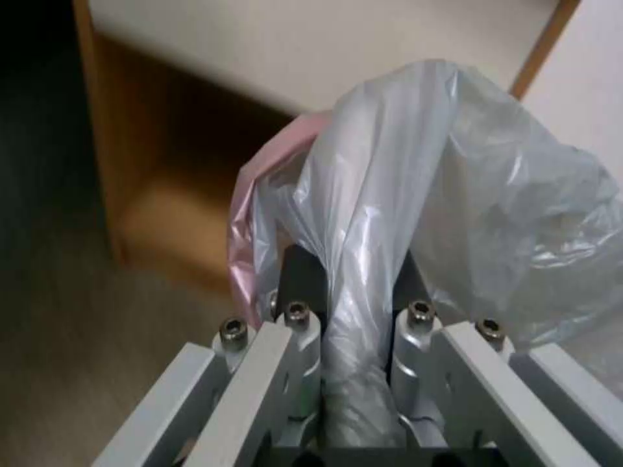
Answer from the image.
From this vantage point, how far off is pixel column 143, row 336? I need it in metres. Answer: ~0.427 metres
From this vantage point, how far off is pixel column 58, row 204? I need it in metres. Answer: ~0.473 metres
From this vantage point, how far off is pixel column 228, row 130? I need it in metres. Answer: ~0.598 metres
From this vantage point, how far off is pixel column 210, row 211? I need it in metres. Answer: ~0.486 metres
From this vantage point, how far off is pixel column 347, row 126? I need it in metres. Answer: ~0.116 metres
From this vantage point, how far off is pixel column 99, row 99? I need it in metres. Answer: ~0.317 metres
